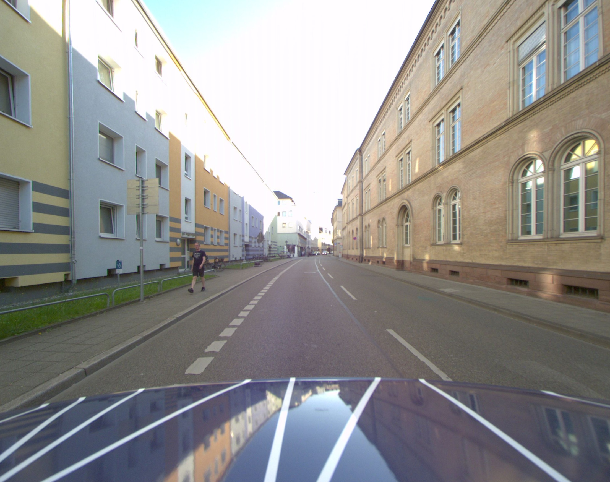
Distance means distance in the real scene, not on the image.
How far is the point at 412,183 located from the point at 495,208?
7507 mm

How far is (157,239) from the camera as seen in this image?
1303cm

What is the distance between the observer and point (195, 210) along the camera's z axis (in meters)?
16.6

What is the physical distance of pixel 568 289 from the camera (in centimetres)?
700

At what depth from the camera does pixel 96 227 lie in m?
8.50

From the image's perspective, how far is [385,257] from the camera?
22.7 metres

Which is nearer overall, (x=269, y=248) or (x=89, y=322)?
(x=89, y=322)

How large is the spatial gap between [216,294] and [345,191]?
138 ft

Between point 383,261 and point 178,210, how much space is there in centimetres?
1734

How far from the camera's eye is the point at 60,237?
23.6ft

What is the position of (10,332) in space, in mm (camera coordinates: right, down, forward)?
(-5292, 1639, 4192)

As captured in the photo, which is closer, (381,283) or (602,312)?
(602,312)

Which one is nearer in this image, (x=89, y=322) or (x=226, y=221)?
(x=89, y=322)

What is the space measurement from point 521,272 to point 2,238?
47.9 ft

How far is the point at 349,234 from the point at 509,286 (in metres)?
31.0

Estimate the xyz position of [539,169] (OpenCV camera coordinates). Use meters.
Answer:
(7.29, -2.20, 8.36)

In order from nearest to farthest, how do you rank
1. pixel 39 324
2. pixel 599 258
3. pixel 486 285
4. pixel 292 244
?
1. pixel 39 324
2. pixel 599 258
3. pixel 486 285
4. pixel 292 244

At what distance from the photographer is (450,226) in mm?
12940

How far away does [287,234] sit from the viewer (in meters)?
66.3

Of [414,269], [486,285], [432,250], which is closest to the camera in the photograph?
[486,285]

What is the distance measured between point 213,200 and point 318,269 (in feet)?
33.2

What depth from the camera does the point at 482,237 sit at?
1046cm

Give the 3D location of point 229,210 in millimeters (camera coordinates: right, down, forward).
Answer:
(-7312, -2875, 23931)
